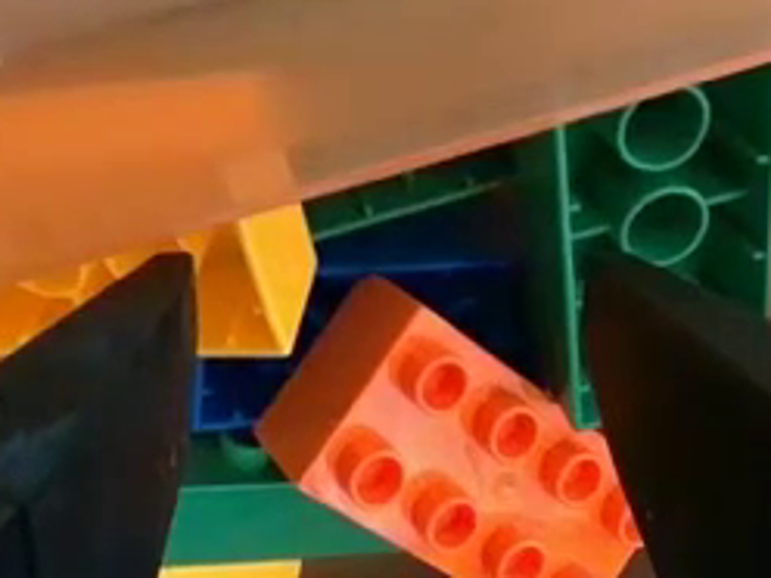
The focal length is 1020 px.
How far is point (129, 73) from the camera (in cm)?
13.9
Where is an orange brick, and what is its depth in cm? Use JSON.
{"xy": [458, 449], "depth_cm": 15.2}
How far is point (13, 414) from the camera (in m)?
0.069
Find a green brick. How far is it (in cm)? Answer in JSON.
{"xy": [651, 222], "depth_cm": 14.4}
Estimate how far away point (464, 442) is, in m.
0.152
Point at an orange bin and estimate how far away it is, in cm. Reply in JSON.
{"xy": [334, 97], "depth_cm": 11.5}
